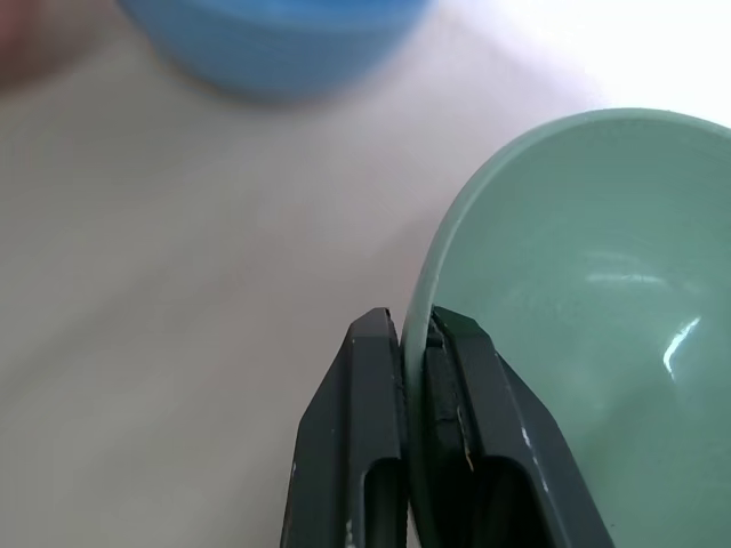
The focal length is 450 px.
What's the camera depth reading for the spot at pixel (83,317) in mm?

139 millimetres

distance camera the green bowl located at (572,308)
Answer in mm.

128 millimetres

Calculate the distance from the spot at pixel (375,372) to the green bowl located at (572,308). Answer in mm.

84 millimetres

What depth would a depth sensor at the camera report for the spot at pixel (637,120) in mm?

101 millimetres

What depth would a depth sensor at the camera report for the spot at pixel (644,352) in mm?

130 millimetres

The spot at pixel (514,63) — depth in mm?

246 millimetres

